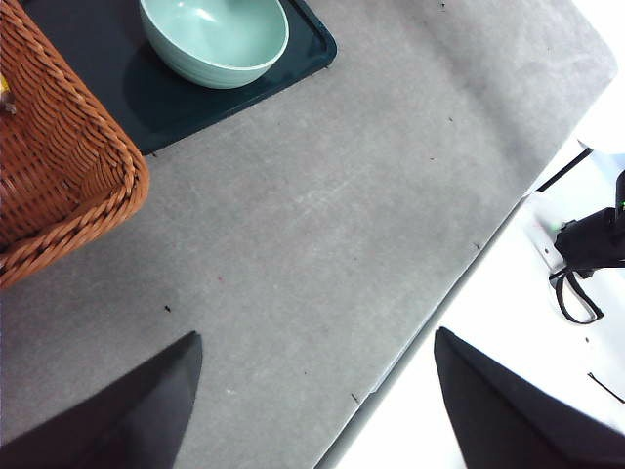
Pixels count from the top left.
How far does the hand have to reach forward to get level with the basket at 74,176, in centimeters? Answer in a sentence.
The fingertips would draw even with the basket at 74,176 after a forward move of 18.7 cm.

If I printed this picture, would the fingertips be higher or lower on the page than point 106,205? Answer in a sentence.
The fingertips are lower in the picture.

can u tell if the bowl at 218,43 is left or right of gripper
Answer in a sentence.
The side of the gripper that the bowl at 218,43 is on is the left.

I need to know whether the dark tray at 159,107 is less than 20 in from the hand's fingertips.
yes

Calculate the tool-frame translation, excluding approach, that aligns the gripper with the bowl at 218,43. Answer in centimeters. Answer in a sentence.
The sideways and vertical offset from the gripper's axis to the bowl at 218,43 is 9.6 cm to the left and 9.3 cm up.

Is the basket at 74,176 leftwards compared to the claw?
yes

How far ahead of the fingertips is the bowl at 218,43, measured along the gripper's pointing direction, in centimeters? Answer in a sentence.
The axial distance from the jaws to the bowl at 218,43 is 34.6 cm.

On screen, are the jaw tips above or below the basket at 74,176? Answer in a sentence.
In the 2D image, the jaw tips are below the basket at 74,176.

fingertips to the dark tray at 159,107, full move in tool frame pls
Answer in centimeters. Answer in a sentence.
The fingertips will meet the dark tray at 159,107 after a gripper-frame move of 13.2 cm to the left, 4.1 cm up and 27.2 cm forward.

